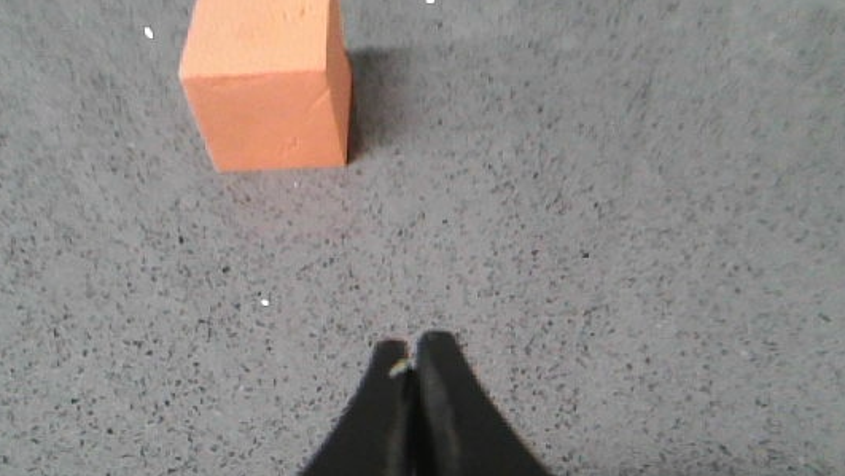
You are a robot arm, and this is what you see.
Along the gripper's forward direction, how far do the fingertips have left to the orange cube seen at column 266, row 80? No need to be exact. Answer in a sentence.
Along where the gripper points, the separation between its tips and the orange cube seen at column 266, row 80 is 21 cm.
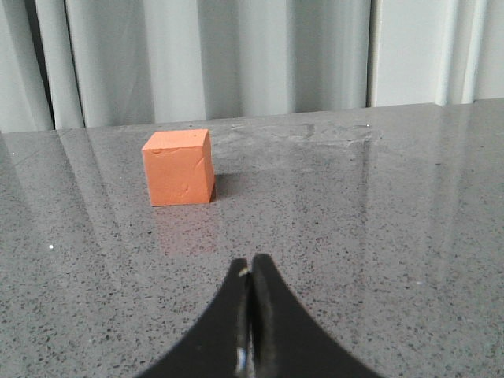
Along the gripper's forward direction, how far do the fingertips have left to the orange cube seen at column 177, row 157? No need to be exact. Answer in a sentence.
Along where the gripper points, the separation between its tips and the orange cube seen at column 177, row 157 is 26 cm.
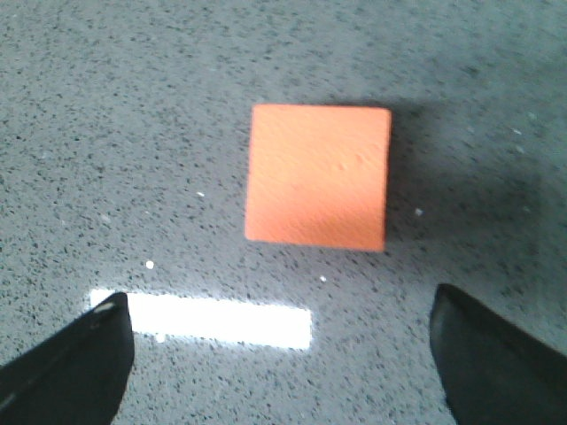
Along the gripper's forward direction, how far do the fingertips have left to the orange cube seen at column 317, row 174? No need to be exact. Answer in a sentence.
Along where the gripper points, the separation between its tips and the orange cube seen at column 317, row 174 is 9 cm.
